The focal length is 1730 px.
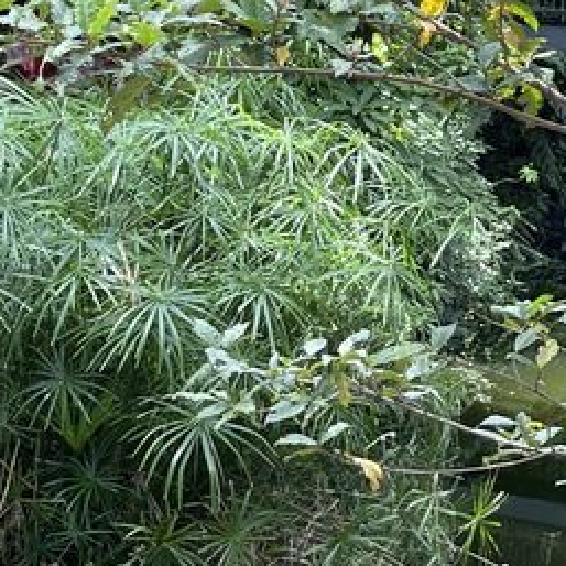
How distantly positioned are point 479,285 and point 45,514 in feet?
11.3

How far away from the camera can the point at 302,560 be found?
6.03 metres

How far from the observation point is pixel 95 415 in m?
6.00

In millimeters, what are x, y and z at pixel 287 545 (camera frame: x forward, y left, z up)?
(6043, -17, -909)

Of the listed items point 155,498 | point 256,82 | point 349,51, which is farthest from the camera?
point 256,82

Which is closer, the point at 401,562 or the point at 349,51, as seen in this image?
the point at 349,51

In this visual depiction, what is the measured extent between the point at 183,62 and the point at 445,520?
489 cm

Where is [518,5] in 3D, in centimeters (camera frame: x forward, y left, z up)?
(274, -38, 44)

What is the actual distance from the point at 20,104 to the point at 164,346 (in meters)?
1.64

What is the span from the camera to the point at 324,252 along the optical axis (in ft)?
20.8

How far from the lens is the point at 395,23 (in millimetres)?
2559

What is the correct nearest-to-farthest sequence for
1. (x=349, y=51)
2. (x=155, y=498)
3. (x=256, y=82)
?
(x=349, y=51) < (x=155, y=498) < (x=256, y=82)

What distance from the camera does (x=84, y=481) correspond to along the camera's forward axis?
6.10 m

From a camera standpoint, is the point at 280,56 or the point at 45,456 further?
the point at 45,456

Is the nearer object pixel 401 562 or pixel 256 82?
pixel 401 562

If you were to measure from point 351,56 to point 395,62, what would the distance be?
0.54 metres

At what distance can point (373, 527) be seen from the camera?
6.23 metres

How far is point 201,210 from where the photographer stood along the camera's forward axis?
6.35 m

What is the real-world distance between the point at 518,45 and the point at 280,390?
66cm

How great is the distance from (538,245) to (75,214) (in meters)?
11.6

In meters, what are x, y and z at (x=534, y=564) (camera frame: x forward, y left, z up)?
(7.75, -1.13, -1.27)

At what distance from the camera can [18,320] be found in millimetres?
6033

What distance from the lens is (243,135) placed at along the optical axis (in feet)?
22.2
